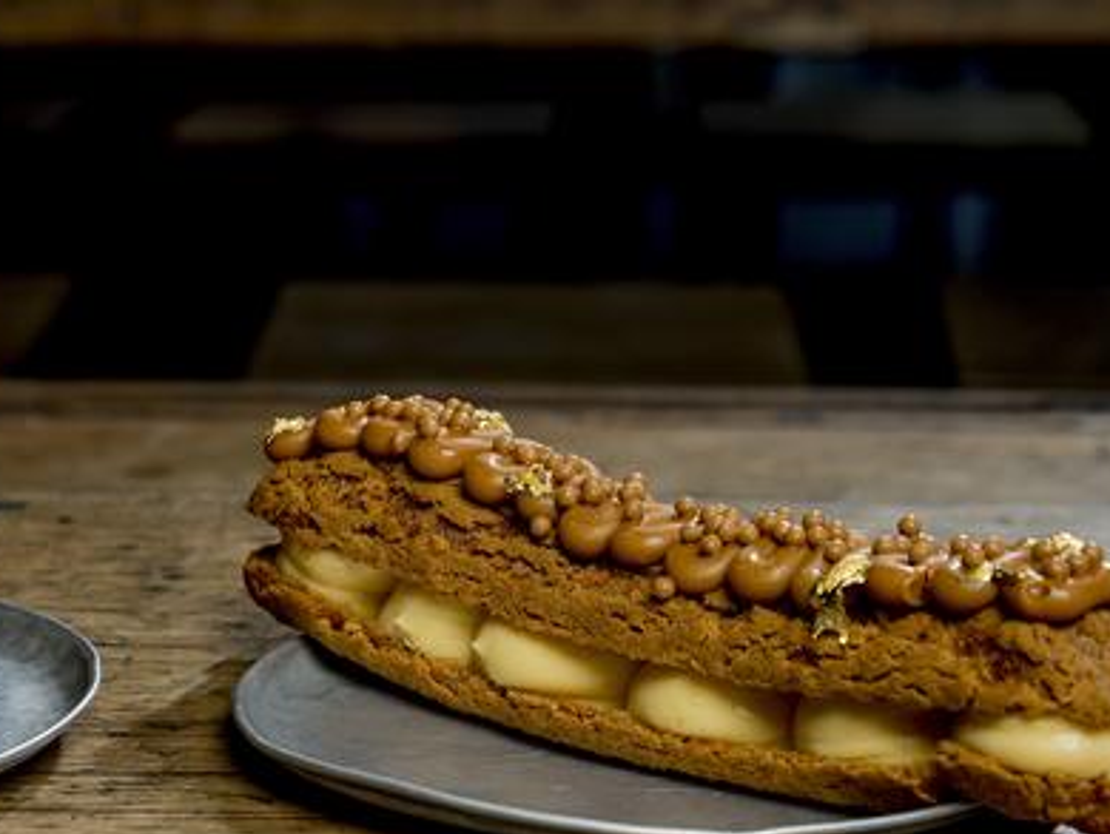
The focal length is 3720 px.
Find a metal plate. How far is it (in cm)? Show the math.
Location: (513, 769)
Endpoints: (234, 707), (974, 809)
Apparent size = sqrt((974 - 234)^2 + (809 - 707)^2) = 747 px
True size: about 17.6 cm
Distance = focal length * true size / apparent size = 3720 * 17.6 / 747 = 87.6 cm
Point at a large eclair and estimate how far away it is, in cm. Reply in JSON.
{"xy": [724, 627], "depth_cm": 85.9}
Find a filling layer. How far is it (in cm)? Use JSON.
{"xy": [712, 698], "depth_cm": 86.8}
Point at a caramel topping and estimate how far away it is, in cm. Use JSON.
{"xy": [715, 533], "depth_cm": 87.1}
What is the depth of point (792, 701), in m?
0.87
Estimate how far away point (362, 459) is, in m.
0.93
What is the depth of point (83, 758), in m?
0.92
